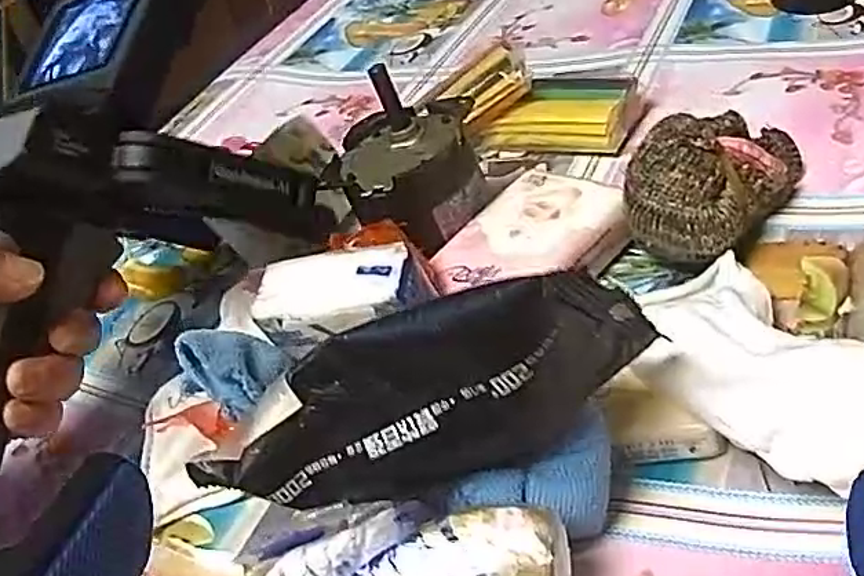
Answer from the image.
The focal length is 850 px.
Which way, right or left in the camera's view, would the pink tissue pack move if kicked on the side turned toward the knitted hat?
Left.
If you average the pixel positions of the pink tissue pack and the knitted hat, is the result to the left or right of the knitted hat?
Left.
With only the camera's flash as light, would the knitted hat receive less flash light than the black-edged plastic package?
Yes.
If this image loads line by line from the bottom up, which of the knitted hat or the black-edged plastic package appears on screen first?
The black-edged plastic package.
